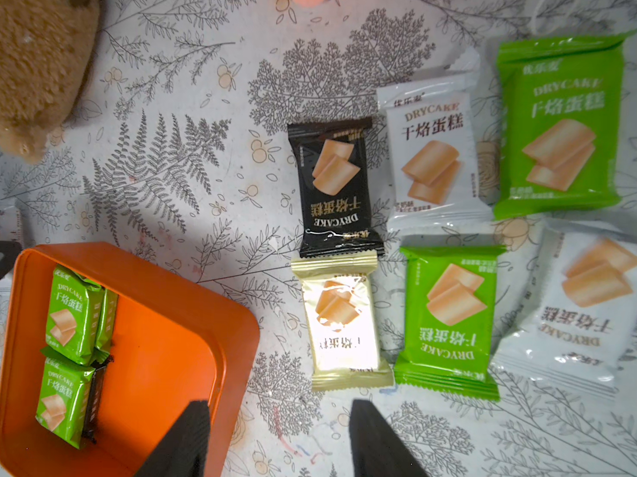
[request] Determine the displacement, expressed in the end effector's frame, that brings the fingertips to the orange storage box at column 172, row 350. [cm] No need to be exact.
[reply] 9 left, then 9 down, then 12 forward
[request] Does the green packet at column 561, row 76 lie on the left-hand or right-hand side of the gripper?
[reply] right
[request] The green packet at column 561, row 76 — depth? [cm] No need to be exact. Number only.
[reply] 14
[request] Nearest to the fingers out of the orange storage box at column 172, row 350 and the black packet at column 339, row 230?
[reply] black packet
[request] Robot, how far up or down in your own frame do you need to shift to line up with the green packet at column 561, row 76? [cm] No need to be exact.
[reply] 10 up
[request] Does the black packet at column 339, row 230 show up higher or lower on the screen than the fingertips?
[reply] higher
